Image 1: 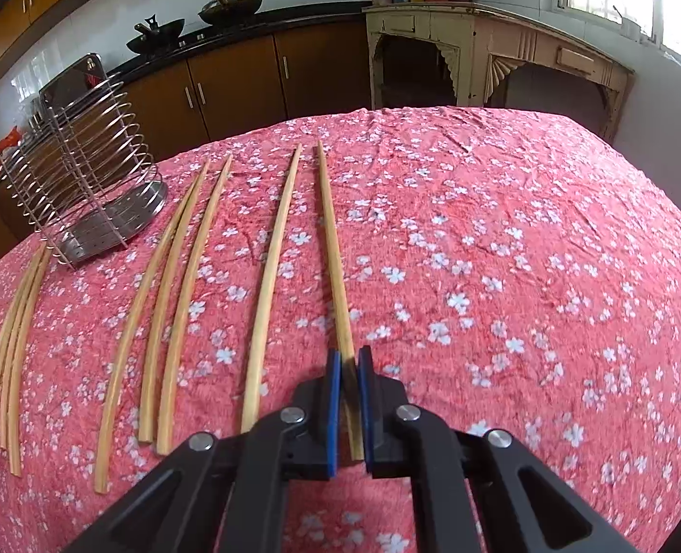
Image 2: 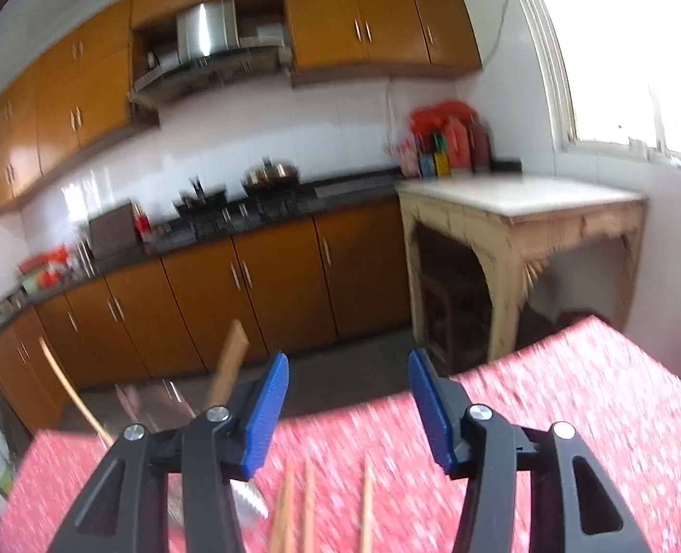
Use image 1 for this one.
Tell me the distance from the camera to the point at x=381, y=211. Roughly 19.4 centimeters.
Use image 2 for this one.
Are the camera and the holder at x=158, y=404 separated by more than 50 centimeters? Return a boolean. False
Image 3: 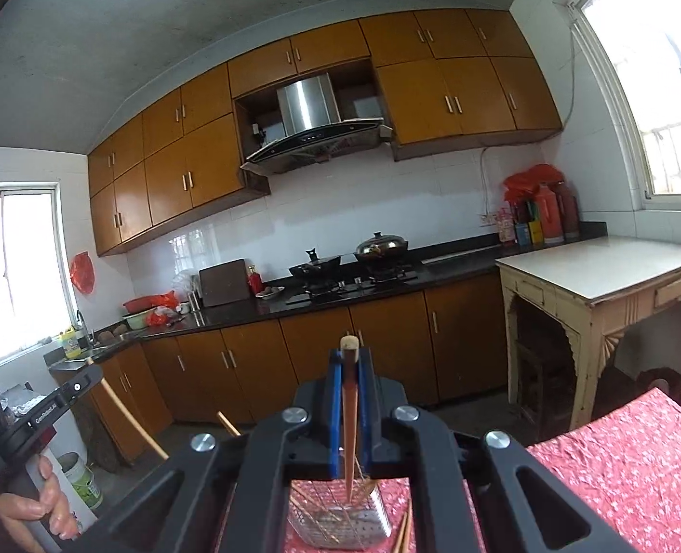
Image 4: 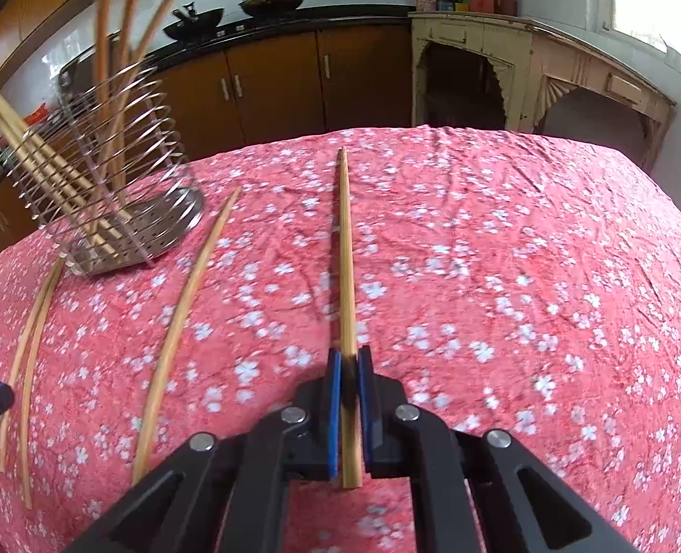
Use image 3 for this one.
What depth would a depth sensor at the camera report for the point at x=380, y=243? Its depth is about 157.2 centimeters.
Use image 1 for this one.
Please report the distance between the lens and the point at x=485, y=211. 18.8 centimeters or so.
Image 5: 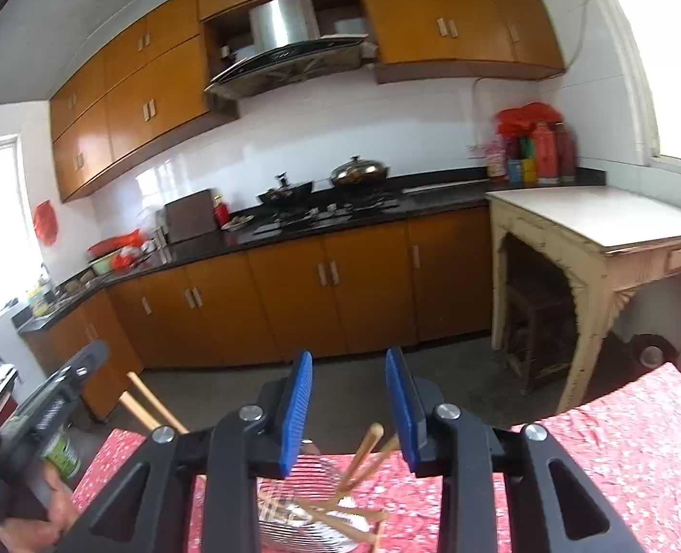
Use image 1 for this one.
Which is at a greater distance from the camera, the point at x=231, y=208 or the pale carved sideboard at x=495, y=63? I think the pale carved sideboard at x=495, y=63.
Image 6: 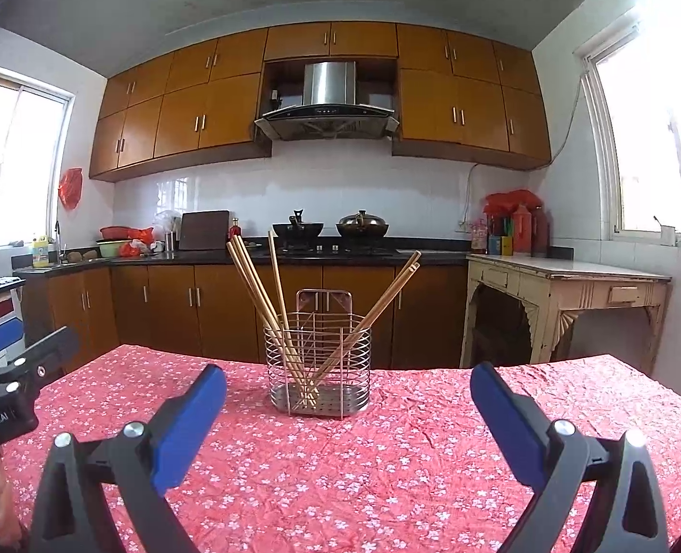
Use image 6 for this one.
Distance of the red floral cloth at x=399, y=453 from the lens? It's roughly 29.8 centimeters from the lens.
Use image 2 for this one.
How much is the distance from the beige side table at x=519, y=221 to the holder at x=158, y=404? It comes to 69.5 centimeters.
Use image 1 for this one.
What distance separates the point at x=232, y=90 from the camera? I'd estimate 102.7 centimeters.
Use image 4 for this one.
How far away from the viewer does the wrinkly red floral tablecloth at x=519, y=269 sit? 15.5 centimeters, roughly.
